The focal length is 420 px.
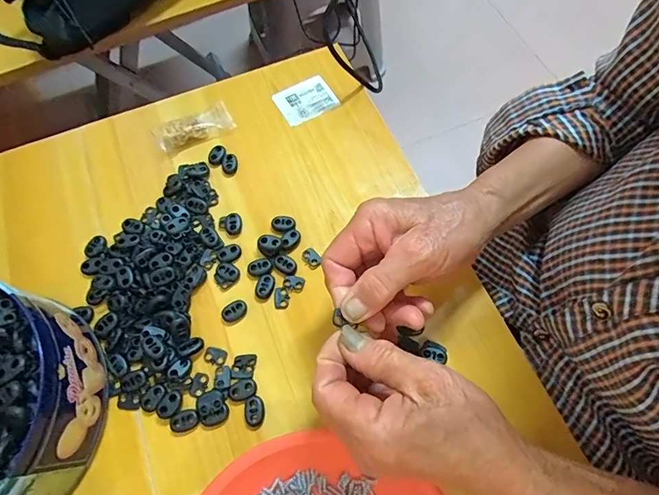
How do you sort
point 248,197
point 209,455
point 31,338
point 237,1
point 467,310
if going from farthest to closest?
point 237,1 > point 248,197 > point 467,310 > point 209,455 > point 31,338

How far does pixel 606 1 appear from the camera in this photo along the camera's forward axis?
121.9 cm

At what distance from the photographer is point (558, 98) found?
13.39 inches

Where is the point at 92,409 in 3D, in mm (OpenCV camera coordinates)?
(-172, 118, 301)

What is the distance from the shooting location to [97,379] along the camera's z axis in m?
0.312

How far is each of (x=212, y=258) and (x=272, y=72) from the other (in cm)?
23.1

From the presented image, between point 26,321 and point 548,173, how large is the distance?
0.386 m

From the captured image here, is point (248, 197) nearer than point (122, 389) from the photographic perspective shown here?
No

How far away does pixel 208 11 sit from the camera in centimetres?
52.0

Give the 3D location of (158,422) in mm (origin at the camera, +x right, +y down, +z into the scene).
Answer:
(-132, 135, 318)

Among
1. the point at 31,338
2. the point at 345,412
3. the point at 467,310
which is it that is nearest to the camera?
the point at 345,412

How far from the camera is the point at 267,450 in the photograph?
28.5cm

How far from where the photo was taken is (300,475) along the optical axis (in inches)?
11.49

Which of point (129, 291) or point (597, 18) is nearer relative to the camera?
point (129, 291)

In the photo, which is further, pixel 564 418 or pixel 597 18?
pixel 597 18

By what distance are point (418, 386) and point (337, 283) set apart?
0.083 metres

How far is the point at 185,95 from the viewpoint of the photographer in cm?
45.2

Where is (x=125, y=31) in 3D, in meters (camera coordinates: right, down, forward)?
(-0.245, -0.259, 0.503)

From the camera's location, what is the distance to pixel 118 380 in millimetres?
329

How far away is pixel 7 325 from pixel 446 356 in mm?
316

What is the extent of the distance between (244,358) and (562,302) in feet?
0.822

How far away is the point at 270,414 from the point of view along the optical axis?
316 mm

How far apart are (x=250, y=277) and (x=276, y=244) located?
0.123 ft
